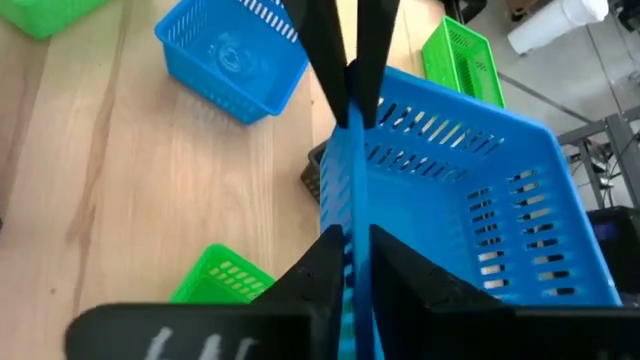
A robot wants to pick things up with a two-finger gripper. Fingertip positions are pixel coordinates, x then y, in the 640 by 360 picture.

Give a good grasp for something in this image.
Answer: [[214, 289], [219, 236]]

